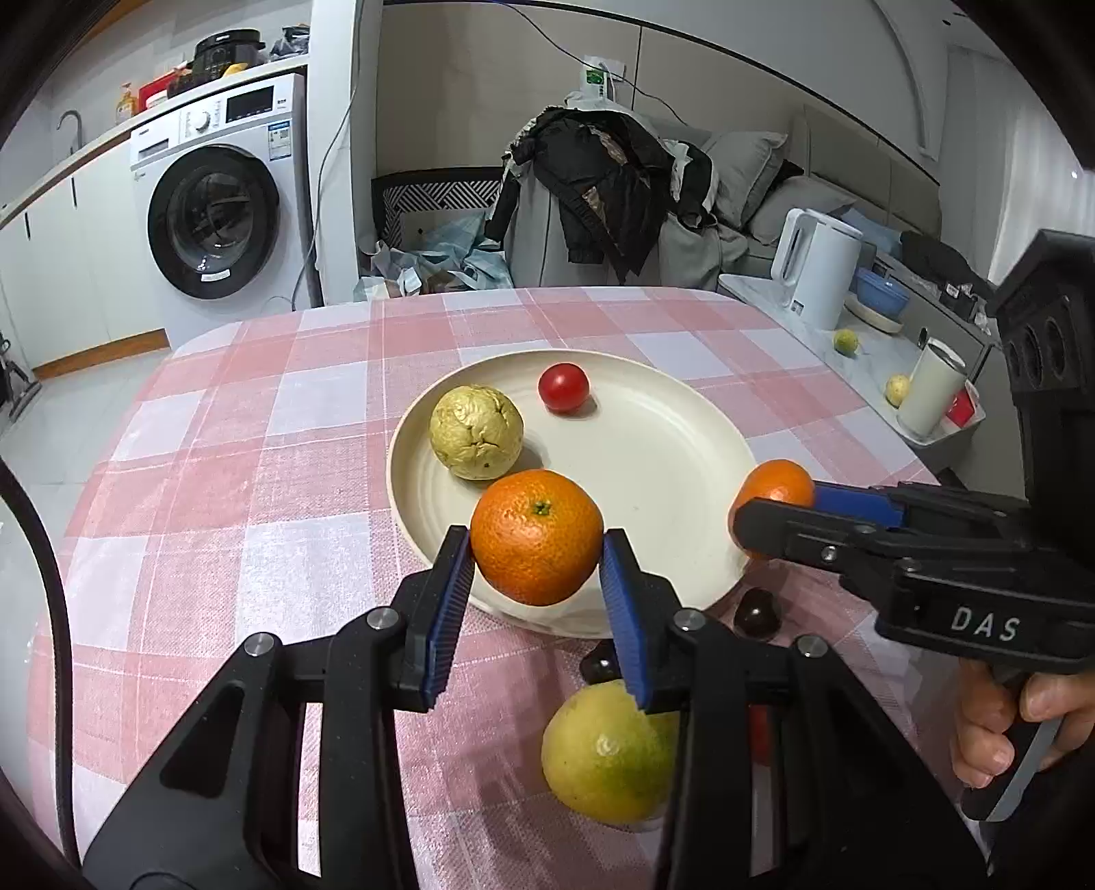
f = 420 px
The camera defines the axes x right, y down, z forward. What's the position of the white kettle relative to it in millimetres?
[522, -302, 622]
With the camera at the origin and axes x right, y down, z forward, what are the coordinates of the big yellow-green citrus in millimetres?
[20, 94, 92]
